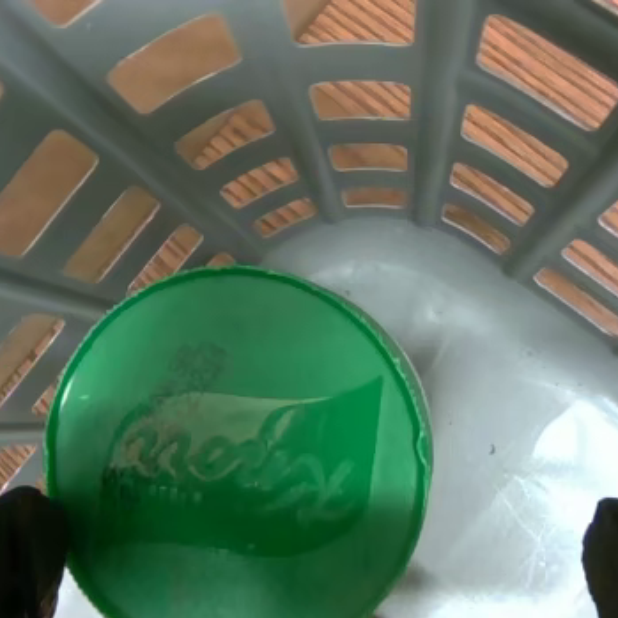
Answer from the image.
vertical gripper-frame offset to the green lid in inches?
up: 0.5 in
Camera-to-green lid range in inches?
3.5 in
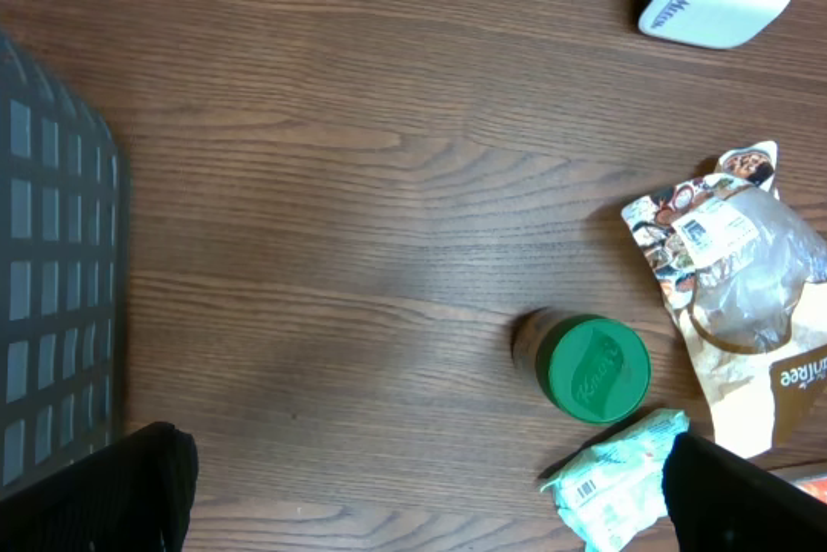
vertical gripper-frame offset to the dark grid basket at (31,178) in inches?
up: 0.6 in
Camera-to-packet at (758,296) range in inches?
14.1 in
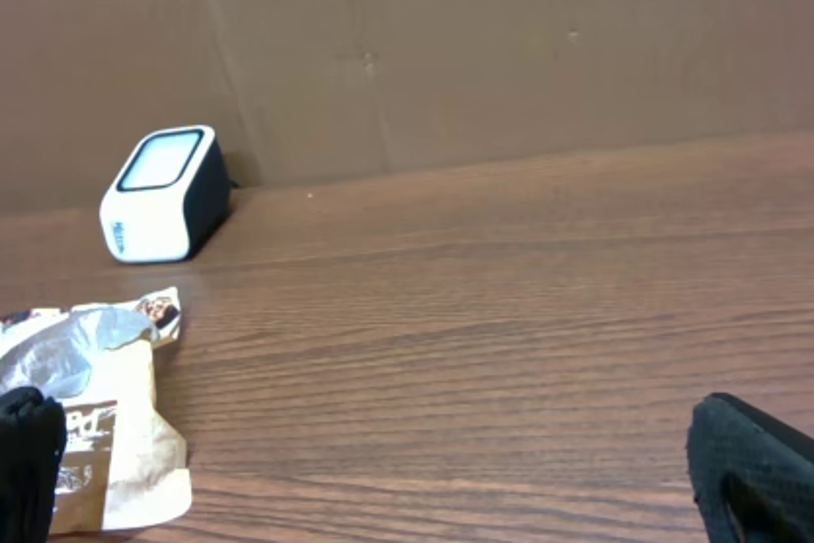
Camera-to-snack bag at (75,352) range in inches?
15.4 in
